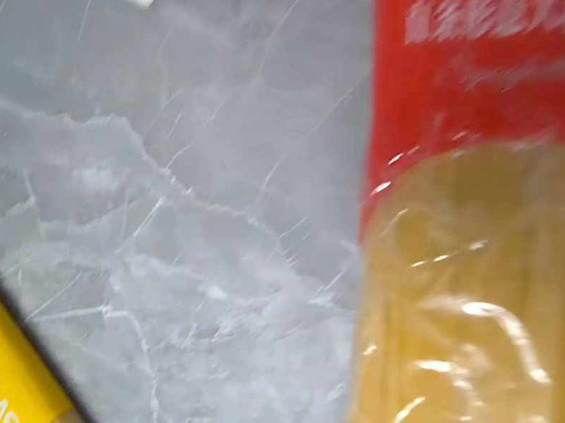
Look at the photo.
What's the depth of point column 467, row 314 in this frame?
15.9 centimetres

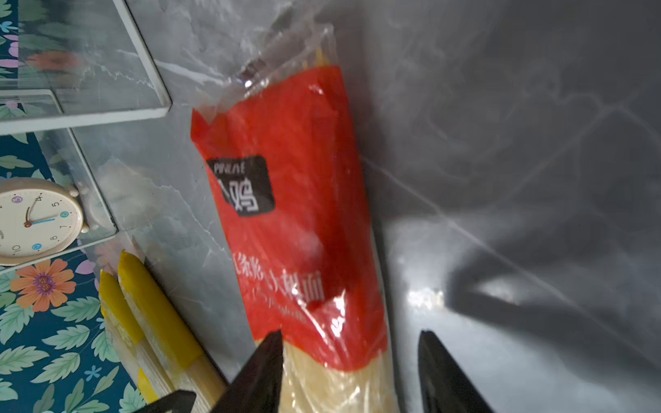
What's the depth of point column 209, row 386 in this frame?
28.8 centimetres

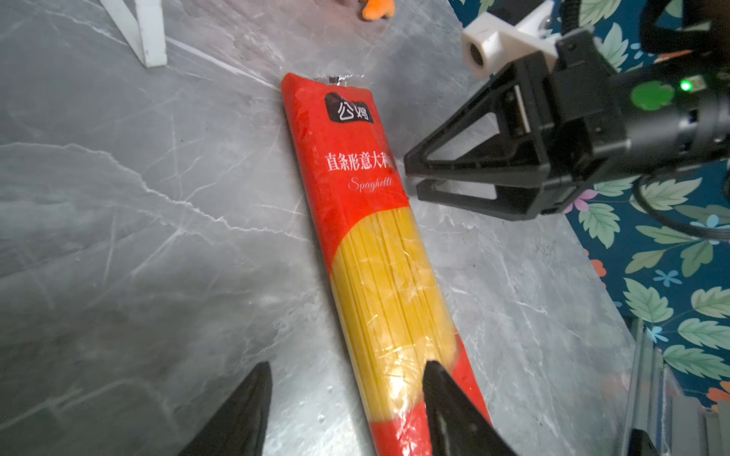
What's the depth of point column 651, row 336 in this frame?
43.9 centimetres

